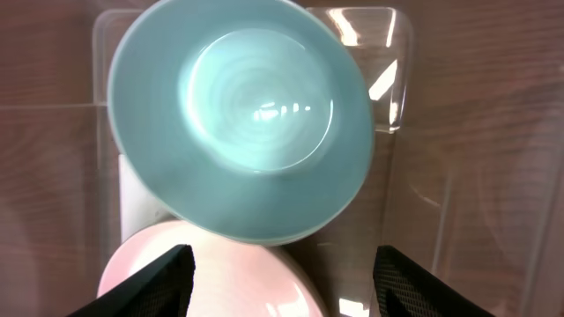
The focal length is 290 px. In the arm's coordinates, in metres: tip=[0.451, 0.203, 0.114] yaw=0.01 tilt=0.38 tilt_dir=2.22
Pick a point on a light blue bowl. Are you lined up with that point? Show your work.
Light blue bowl: pixel (241, 114)
Spot straight below the gripper: (303, 214)
Gap right in the picture ≈ -0.046 m
Gap up in the picture ≈ 0.050 m
Picture right, in the arm's axes = (cos(yaw), sin(yaw)) = (cos(0.01), sin(0.01)) = (1.000, 0.010)
Picture up, in the arm's axes = (-sin(yaw), cos(yaw)) = (-0.010, 1.000)
Move = gap right × picture right + gap up × picture up = -0.046 × (1.000, 0.010) + 0.050 × (-0.010, 1.000) = (-0.046, 0.050) m
Goal = tip + move = (0.451, 0.203) + (-0.046, 0.050) = (0.405, 0.253) m
Length of the move = √((-0.046)² + 0.050²) = 0.068 m
Lined up (within 0.02 m)? 0.068 ≥ 0.02, so no
